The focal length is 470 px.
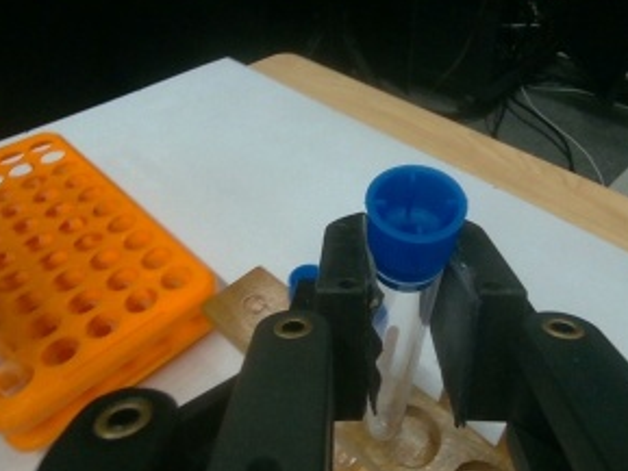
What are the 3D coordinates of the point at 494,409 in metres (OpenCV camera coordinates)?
(0.032, 0.030, 0.080)

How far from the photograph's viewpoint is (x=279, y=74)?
62.4cm

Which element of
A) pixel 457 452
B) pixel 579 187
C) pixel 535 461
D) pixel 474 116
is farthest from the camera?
pixel 474 116

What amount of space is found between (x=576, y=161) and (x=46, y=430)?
64.18 inches

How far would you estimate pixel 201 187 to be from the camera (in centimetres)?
42.5

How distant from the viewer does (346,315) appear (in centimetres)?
7.5

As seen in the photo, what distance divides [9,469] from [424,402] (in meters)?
0.222

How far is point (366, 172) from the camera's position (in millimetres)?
428

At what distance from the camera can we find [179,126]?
503 millimetres

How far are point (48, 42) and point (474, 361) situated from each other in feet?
3.732

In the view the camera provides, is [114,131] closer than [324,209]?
No

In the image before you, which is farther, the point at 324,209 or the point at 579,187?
the point at 579,187

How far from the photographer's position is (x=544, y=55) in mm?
1865

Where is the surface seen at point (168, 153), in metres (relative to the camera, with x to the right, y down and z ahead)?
(-0.139, -0.080, 0.468)

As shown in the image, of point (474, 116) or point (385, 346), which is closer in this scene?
point (385, 346)

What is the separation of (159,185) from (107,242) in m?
0.133

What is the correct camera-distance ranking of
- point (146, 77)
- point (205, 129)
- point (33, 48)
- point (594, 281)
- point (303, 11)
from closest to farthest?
point (594, 281), point (205, 129), point (33, 48), point (146, 77), point (303, 11)

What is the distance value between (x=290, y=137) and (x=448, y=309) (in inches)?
16.17

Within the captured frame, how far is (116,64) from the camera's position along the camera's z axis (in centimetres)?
111.7

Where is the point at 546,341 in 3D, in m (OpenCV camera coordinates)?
(0.033, 0.015, 0.064)

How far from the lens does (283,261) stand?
35.3 centimetres

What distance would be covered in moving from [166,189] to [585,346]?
0.403 metres

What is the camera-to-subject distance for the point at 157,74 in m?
1.222
